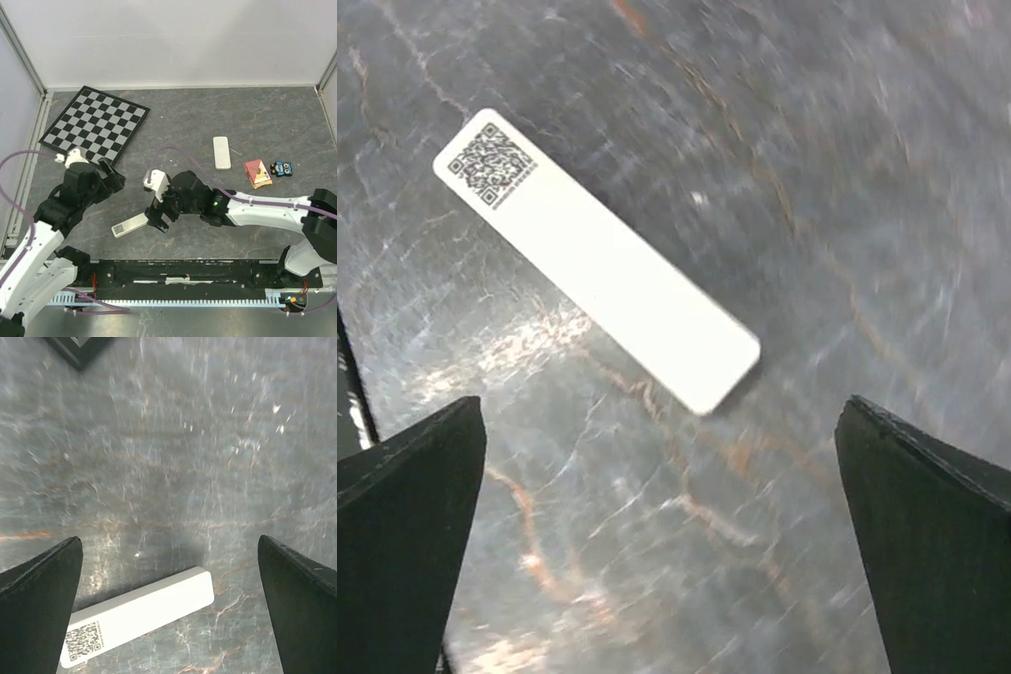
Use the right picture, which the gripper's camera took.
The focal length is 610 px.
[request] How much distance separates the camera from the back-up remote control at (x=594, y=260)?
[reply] 9.0 inches
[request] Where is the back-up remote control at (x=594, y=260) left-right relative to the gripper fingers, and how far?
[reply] left 1.0 inches
